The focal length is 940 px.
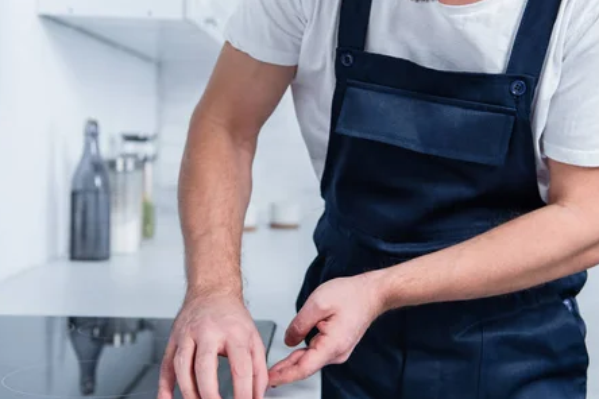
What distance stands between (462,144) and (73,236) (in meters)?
1.15

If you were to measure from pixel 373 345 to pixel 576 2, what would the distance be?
52 cm

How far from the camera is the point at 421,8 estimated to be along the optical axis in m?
1.24

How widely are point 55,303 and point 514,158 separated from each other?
0.83 meters

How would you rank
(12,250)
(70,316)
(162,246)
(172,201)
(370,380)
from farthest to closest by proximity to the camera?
(172,201) → (162,246) → (12,250) → (70,316) → (370,380)

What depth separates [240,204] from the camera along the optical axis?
132 cm

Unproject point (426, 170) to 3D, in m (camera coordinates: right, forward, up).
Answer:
(0.17, 1.26, 0.04)

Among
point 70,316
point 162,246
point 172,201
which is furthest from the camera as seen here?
point 172,201

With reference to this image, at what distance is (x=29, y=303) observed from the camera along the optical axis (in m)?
1.59

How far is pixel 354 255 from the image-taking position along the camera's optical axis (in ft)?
4.28

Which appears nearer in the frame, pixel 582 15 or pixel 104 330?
pixel 582 15

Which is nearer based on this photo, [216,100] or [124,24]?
[216,100]

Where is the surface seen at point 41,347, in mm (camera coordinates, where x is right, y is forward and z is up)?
(-351, 1275, -201)

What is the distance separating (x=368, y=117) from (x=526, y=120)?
207 millimetres

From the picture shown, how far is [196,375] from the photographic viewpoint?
98 centimetres

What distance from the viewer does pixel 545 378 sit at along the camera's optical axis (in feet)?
4.15

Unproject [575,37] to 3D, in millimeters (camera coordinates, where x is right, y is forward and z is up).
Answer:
(346, 1174, 204)

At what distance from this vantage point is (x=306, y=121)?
54.2 inches

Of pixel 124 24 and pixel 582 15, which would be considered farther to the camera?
pixel 124 24

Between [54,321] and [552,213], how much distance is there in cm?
77

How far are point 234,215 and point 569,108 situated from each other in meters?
0.47

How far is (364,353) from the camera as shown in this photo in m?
1.27

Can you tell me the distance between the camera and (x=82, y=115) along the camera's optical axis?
2305 millimetres
